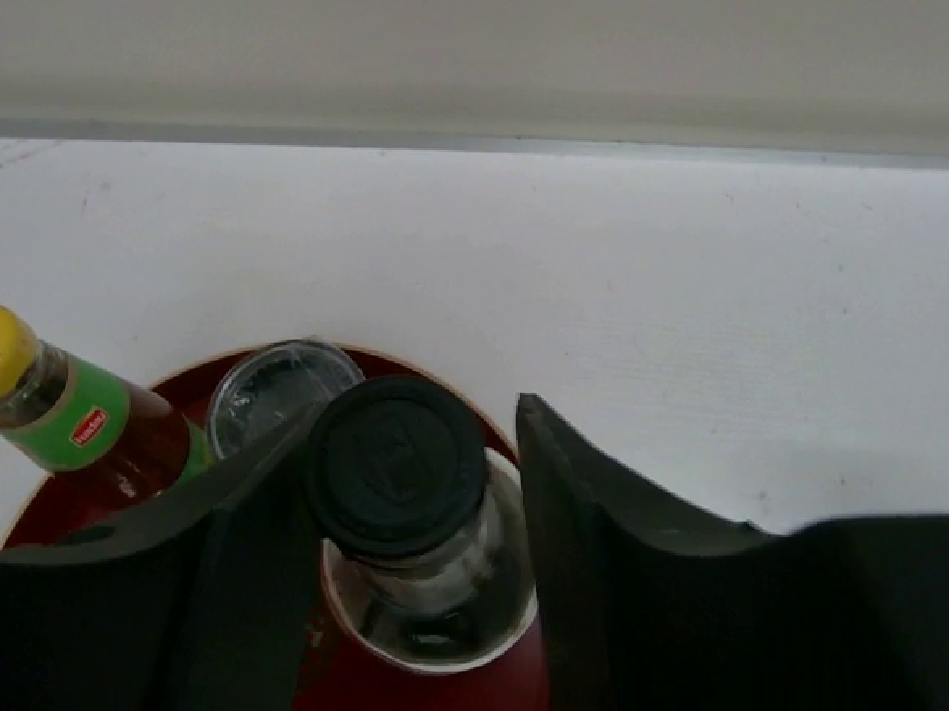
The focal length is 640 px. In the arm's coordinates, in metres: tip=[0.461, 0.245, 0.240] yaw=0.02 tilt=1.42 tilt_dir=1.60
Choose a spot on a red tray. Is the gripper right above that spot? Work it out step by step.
Red tray: pixel (339, 677)
Going straight down, the gripper lands at: (471, 578)
Gap right in the image ~ -0.066 m
Gap up in the image ~ -0.046 m
Image right, in the arm's axes = (cos(yaw), sin(yaw)) = (cos(0.02), sin(0.02)) = (1.000, 0.020)
Image up, in the arm's axes = (-sin(yaw), cos(yaw)) = (-0.020, 1.000)
Move = gap right * image right + gap up * image up = -0.066 * (1.000, 0.020) + (-0.046) * (-0.020, 1.000) = (-0.065, -0.047) m
New position = tip + move = (0.461, 0.245) + (-0.065, -0.047) = (0.396, 0.198) m
Distance to move = sqrt((-0.065)**2 + (-0.047)**2) = 0.080 m
Lined up (within 0.02 m)? 0.080 >= 0.02, so no
